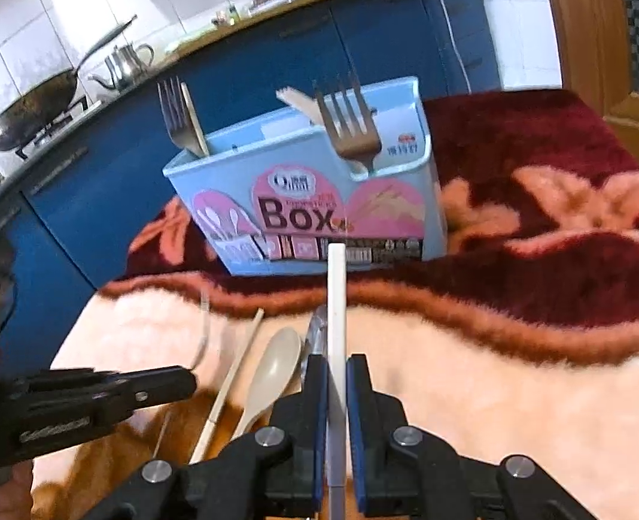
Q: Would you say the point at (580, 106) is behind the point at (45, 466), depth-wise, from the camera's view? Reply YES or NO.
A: YES
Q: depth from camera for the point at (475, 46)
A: Depth: 1141 mm.
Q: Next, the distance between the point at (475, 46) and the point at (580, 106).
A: About 1075 mm, straight-line.
